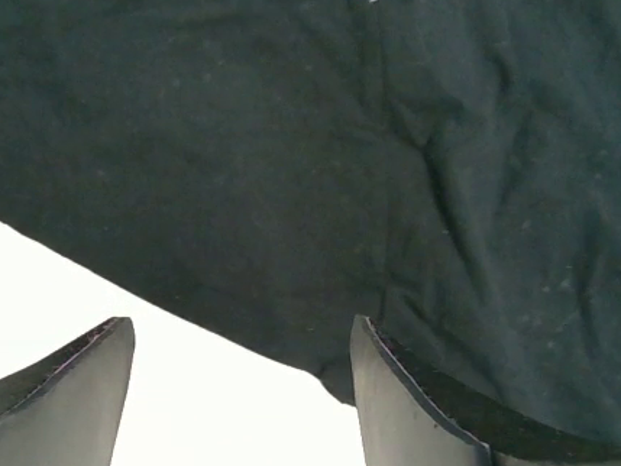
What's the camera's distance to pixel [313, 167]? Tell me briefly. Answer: The picture puts pixel [313, 167] at a depth of 22.8 centimeters.
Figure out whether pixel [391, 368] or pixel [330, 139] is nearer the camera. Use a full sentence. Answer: In this photo, of pixel [330, 139] and pixel [391, 368], the one closer to the camera is pixel [391, 368].
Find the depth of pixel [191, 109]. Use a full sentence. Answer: Seen from the camera, pixel [191, 109] lies at a depth of 21.8 centimeters.
